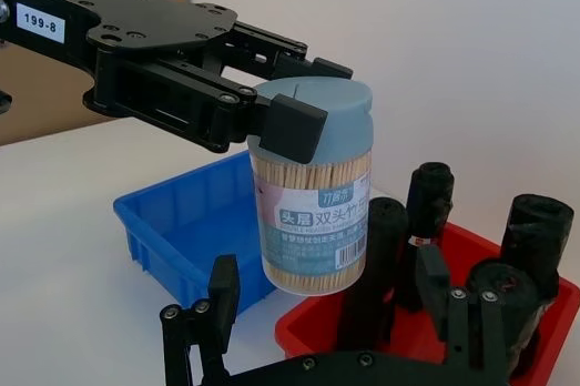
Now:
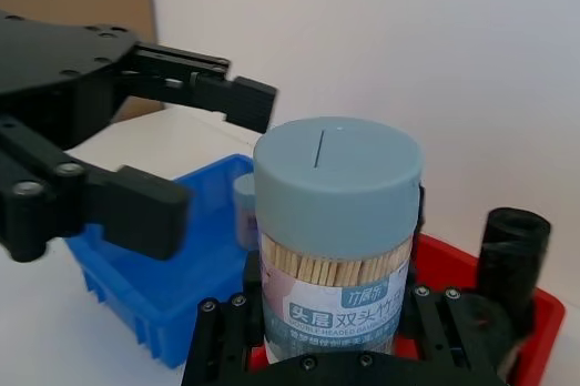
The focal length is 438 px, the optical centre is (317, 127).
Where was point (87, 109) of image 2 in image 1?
[203, 68]
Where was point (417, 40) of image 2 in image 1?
[447, 39]
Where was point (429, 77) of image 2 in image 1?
[457, 74]
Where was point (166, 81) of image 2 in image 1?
[255, 56]
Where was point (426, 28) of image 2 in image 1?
[456, 28]
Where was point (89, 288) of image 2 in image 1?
[133, 258]
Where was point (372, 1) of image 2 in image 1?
[405, 1]
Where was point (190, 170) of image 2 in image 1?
[221, 157]
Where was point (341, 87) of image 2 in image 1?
[370, 82]
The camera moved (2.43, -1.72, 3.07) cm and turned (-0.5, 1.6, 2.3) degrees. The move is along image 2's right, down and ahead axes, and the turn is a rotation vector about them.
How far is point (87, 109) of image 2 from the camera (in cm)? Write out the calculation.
In image 1: (203, 68)
Lens distortion: small
With the camera's turn undone = (203, 68) rotated by (0.5, -1.6, -2.3) degrees = (187, 69)
Disparity in x = 187 - 87 = 100 px
Pixels from centre = 187 - 317 = -130 px
Depth = (focal length × move right - pixels from centre × move ahead) / disparity = (438 × 2.43 - (-130) × 3.07) / 100 = (1064.34 - (-399.1)) / 100 = 1463.44 / 100 = 14.6 cm
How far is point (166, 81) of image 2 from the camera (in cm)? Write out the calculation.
In image 1: (255, 56)
Lens distortion: small
With the camera's turn undone = (255, 56) rotated by (0.5, -1.6, -2.3) degrees = (239, 55)
Disparity in x = 239 - 166 = 73 px
Pixels from centre = 239 - 317 = -78 px
Depth = (focal length × move right - pixels from centre × move ahead) / disparity = (438 × 2.43 - (-78) × 3.07) / 73 = (1064.34 - (-239.46)) / 73 = 1303.8 / 73 = 17.9 cm
